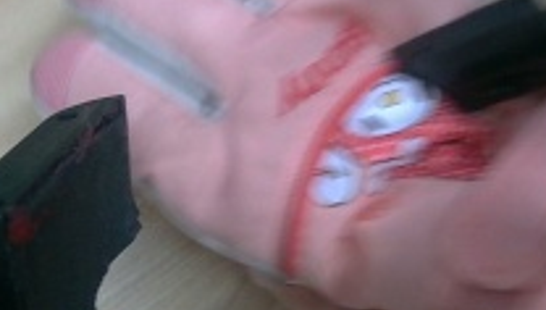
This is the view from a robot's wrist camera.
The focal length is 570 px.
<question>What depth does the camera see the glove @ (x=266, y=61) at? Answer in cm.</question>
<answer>Its depth is about 12.8 cm.</answer>
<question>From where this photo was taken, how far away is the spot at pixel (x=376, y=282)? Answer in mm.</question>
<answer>Looks like 123 mm.</answer>
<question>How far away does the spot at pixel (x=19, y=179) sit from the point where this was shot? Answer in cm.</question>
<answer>The camera is 7.2 cm from the spot at pixel (x=19, y=179).</answer>
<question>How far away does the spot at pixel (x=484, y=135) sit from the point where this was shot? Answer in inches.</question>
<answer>Approximately 5.0 in.</answer>
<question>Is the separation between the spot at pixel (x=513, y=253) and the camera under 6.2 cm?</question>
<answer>no</answer>
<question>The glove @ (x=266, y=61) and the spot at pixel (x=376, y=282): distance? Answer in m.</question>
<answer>approx 0.054 m</answer>
